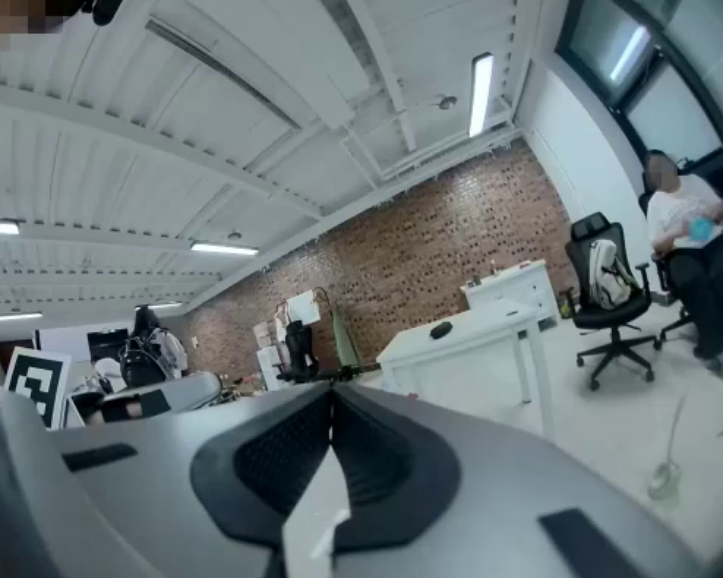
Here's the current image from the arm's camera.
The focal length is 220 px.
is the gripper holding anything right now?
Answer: a white, flat, pointed piece
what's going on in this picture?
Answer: it's a tilted wide-angle view of a room with a brick wall, a white ceiling with strip lights, white furniture and a person sitting in a chair on the right, with part of the gripper in the foreground.
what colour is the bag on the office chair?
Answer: the bag is mostly white.
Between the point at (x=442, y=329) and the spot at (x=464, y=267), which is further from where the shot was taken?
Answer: Farther: the spot at (x=464, y=267)
